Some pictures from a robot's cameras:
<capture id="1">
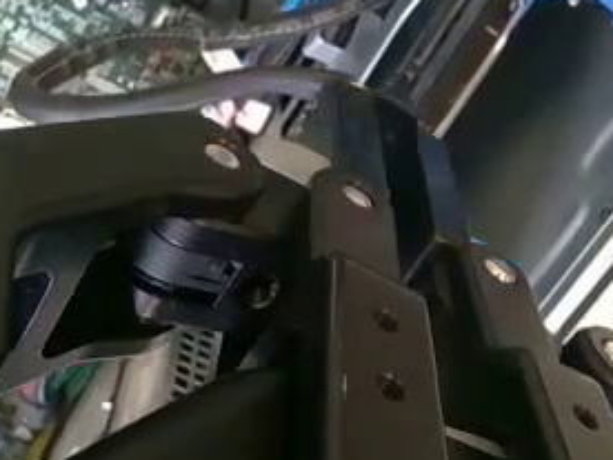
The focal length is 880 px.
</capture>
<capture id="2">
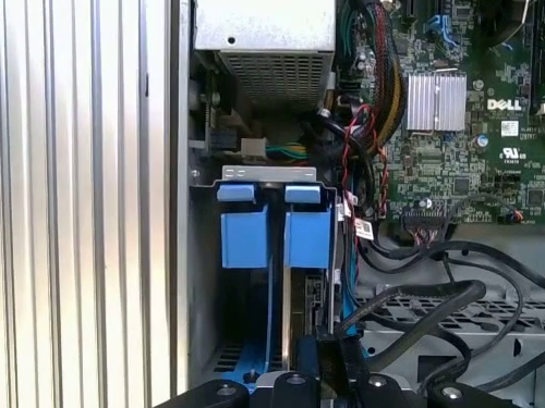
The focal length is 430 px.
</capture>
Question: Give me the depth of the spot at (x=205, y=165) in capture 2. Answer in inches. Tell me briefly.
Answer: Roughly 8.5 inches.

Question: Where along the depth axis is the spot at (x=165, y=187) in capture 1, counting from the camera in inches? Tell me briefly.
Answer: Depth: 4.2 inches.

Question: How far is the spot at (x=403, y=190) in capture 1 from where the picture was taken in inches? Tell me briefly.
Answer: Estimated at 5.7 inches.

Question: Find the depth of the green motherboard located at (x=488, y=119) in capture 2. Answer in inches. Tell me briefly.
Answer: 13.0 inches or so.

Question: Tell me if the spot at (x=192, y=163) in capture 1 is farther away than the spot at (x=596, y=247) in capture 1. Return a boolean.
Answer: False

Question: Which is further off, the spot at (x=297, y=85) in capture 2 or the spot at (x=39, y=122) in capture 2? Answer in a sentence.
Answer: I think the spot at (x=39, y=122) in capture 2.

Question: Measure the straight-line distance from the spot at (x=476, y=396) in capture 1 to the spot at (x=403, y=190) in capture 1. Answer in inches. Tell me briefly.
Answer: Best guess: 1.9 inches.

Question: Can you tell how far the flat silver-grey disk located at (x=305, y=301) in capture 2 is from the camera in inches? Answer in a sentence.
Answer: Its depth is about 8.2 inches.

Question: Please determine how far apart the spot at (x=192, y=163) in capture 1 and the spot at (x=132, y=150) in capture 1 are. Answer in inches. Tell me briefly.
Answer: Straight line: 0.3 inches.

